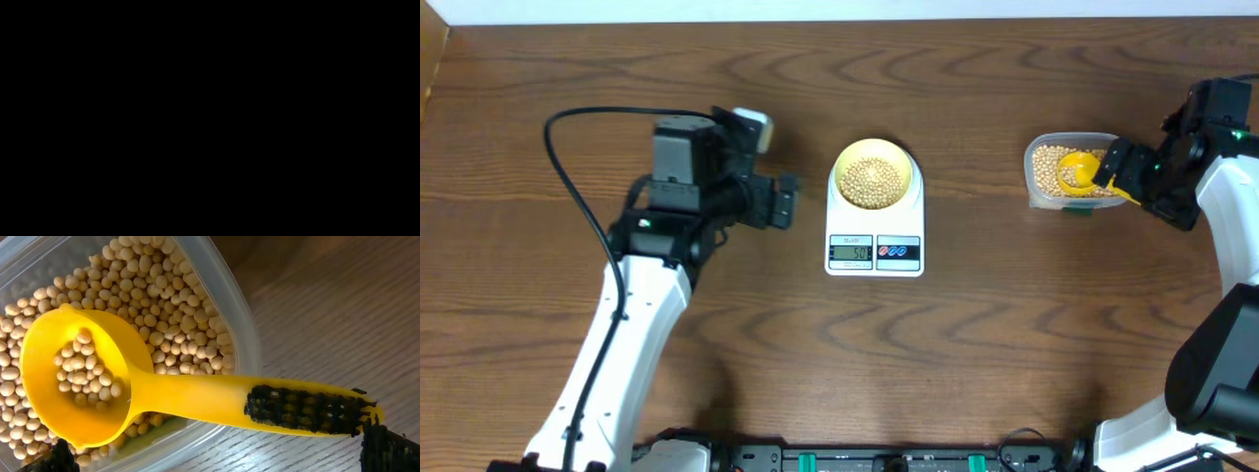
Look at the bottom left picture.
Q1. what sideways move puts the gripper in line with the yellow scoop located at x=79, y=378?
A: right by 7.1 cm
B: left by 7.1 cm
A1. B: left by 7.1 cm

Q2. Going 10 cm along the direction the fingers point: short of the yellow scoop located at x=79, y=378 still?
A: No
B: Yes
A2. A: No

